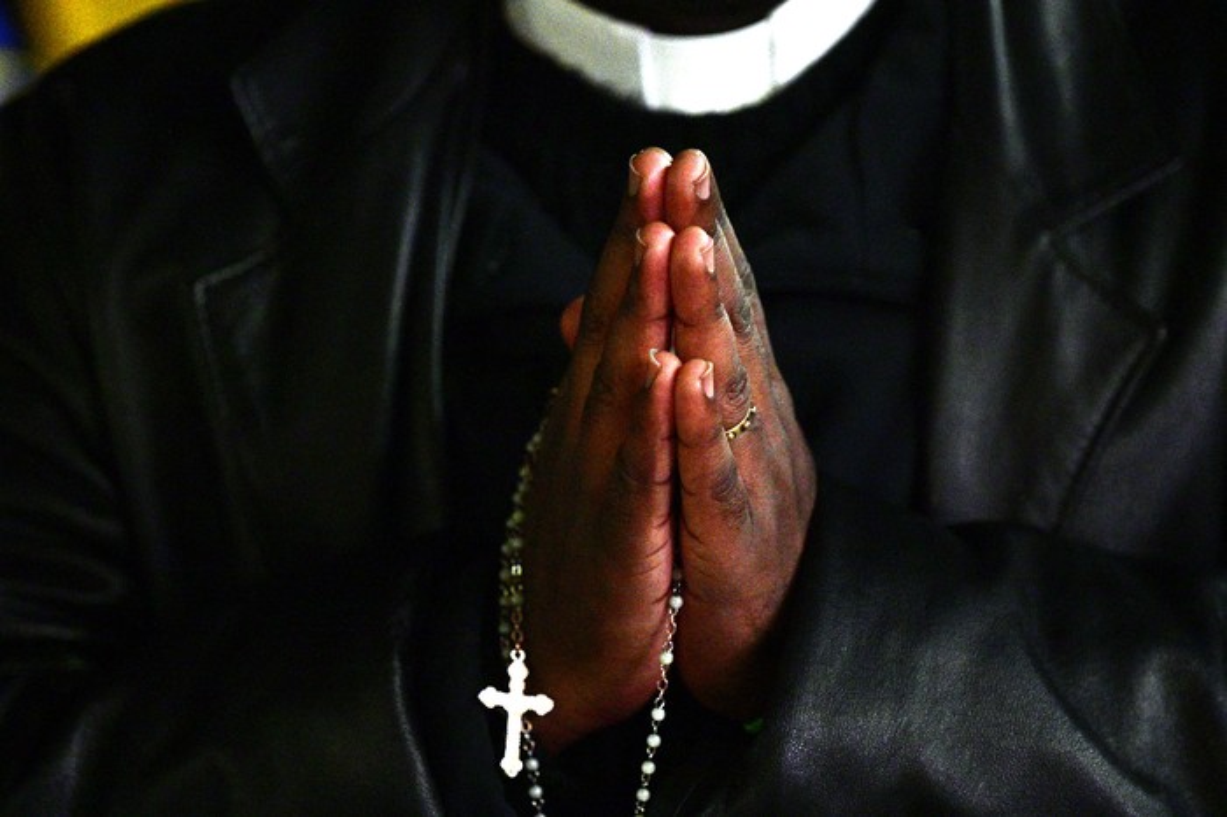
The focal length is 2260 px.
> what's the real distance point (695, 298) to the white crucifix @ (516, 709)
16.3 centimetres
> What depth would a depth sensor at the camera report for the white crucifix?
74.3 centimetres
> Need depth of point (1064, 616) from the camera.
75.5 centimetres
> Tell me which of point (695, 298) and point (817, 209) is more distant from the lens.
point (817, 209)
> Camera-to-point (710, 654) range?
73.0 centimetres
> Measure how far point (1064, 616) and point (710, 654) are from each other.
12.2 centimetres
